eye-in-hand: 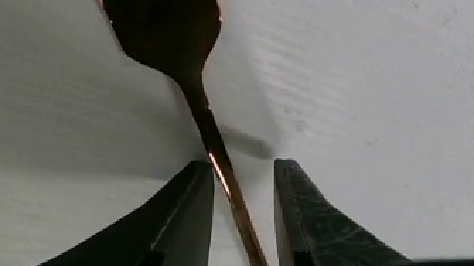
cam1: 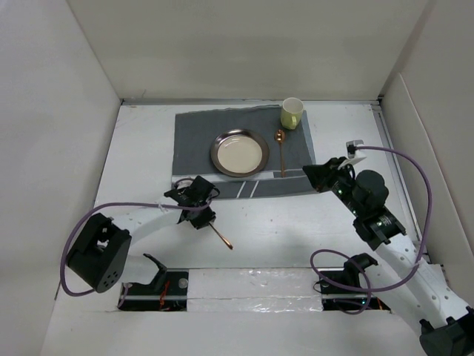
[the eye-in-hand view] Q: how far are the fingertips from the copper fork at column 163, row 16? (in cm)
5.0
